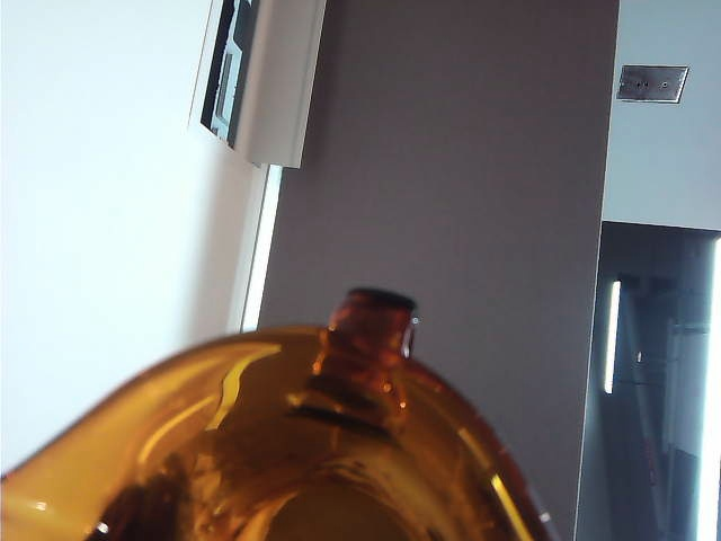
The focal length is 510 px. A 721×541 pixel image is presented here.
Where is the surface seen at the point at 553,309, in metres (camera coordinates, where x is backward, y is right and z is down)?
(-0.458, 0.167, 0.036)

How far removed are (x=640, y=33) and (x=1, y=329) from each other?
6.553 feet

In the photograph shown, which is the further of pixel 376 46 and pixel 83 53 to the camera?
pixel 376 46

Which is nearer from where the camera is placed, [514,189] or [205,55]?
[205,55]

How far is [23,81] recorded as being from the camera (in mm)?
267

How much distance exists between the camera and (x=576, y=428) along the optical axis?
440 millimetres

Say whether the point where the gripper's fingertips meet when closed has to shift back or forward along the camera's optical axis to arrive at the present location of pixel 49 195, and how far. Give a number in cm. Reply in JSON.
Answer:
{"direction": "forward", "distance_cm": 19.6}

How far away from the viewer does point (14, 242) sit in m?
0.273

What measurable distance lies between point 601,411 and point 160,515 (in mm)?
2757

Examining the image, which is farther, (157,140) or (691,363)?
(691,363)

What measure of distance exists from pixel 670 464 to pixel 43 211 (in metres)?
2.787

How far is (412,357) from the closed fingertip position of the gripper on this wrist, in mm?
377

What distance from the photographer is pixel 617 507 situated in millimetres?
2425

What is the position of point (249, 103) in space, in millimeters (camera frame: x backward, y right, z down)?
(-513, -117, -165)

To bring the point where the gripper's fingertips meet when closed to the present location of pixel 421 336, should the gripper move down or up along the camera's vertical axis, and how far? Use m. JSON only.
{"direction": "down", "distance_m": 0.026}

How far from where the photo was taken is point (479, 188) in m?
0.490

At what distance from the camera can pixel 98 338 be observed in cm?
34.2

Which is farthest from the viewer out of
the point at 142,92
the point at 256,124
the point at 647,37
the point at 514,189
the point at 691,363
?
the point at 691,363

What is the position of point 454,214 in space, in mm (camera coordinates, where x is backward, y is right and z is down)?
(-492, 84, -52)

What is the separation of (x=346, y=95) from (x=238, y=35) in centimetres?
12.0

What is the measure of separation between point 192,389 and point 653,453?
2.838 metres

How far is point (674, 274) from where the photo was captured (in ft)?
7.490

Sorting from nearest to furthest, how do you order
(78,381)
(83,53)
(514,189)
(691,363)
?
1. (83,53)
2. (78,381)
3. (514,189)
4. (691,363)

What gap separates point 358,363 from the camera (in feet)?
0.242

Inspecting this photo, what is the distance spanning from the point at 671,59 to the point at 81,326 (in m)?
1.982

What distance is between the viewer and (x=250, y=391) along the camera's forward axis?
74 millimetres

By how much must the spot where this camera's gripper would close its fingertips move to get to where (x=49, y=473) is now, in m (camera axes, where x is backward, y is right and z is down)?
(0.032, -0.030, -0.012)
